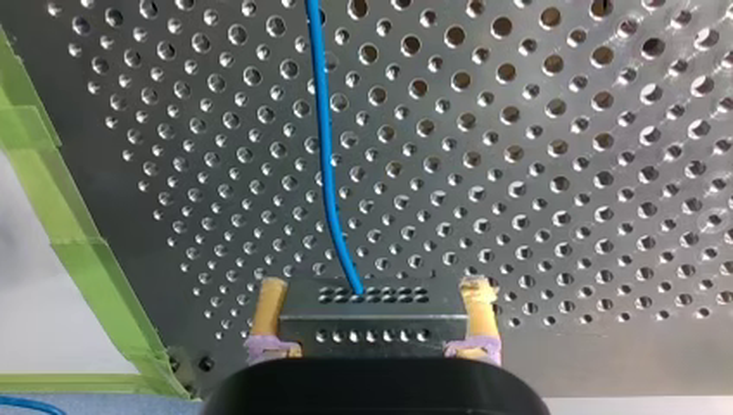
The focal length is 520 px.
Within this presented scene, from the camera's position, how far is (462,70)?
239mm

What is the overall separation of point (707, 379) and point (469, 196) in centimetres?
18.4

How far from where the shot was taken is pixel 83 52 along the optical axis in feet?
0.873

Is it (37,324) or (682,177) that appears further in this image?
(37,324)

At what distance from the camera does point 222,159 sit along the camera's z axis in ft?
0.942

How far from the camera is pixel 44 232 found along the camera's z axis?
33.8 centimetres

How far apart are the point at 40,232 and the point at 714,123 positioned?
384 mm

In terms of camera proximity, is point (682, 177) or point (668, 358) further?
point (668, 358)

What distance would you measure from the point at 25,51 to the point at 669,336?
1.255 ft

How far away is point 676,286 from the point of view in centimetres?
27.8

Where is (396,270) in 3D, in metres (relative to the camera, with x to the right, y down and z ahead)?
(0.017, 0.029, 0.307)

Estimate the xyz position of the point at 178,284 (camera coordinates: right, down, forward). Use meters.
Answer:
(-0.126, 0.041, 0.346)

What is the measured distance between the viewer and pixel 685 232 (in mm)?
261

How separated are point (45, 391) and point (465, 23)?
1.458 feet

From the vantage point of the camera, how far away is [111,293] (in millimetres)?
359

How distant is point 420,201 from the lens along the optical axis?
0.280m

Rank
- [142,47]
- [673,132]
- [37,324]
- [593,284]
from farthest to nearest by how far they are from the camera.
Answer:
[37,324] > [593,284] > [142,47] > [673,132]
